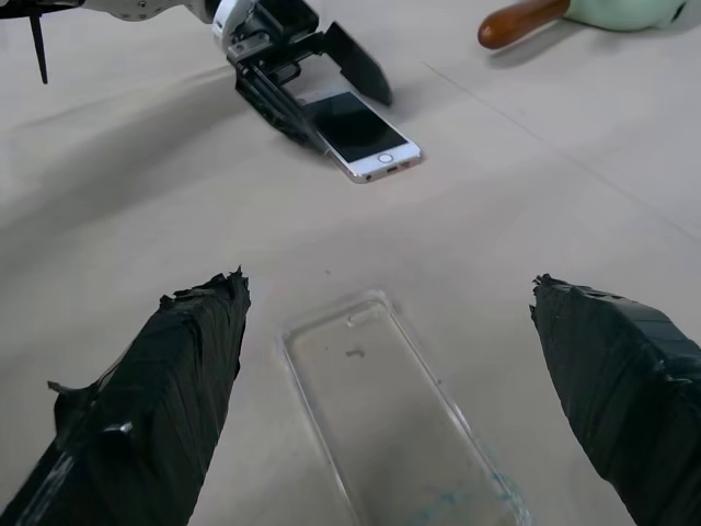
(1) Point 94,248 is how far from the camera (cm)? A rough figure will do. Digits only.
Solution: 25
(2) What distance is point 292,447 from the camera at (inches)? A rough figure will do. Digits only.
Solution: 7
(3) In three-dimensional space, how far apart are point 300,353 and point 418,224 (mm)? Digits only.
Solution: 104
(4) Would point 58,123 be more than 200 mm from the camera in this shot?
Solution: yes
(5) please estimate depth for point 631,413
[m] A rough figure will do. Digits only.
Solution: 0.06
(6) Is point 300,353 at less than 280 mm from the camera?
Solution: yes
